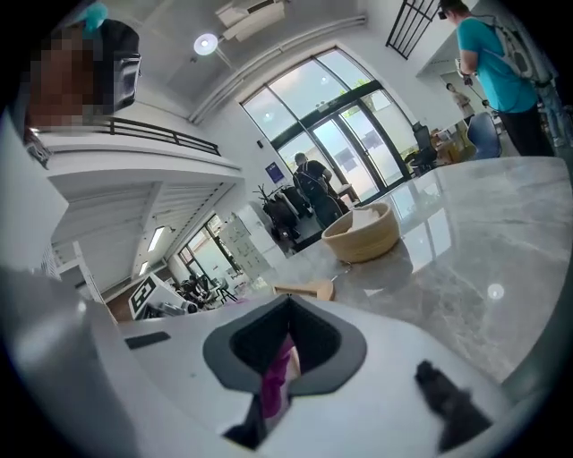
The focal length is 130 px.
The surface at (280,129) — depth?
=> Approximately 311.1cm
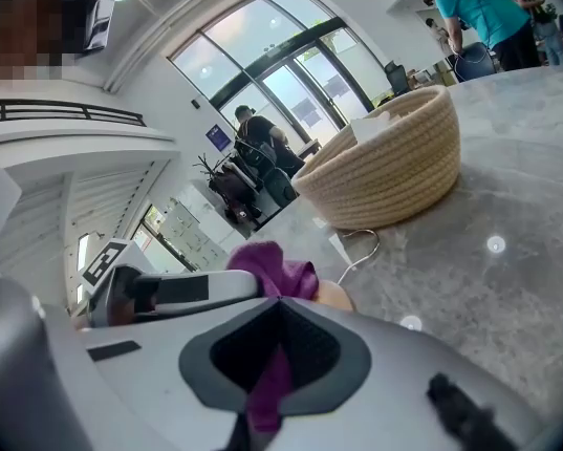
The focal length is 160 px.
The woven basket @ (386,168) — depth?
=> Approximately 11.3cm
